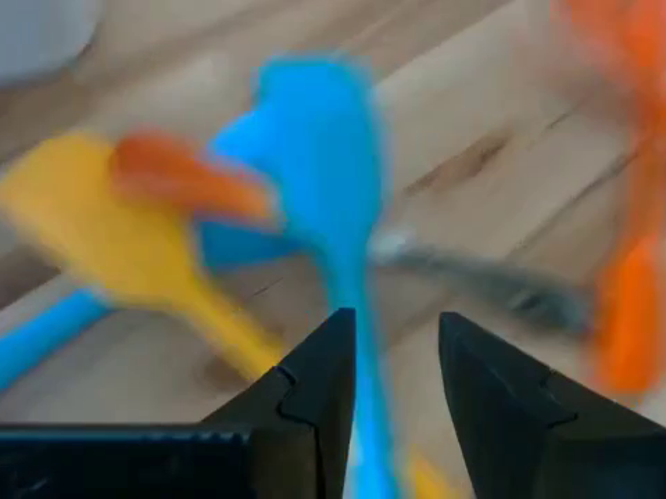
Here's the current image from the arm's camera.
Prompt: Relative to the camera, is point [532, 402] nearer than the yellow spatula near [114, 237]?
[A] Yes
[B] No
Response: [A]

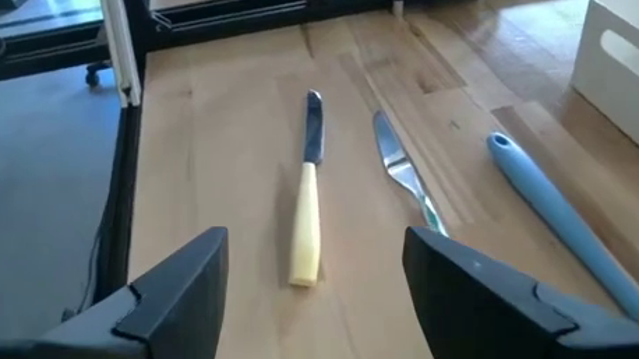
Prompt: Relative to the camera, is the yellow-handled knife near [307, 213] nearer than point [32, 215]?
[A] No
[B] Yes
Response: [B]

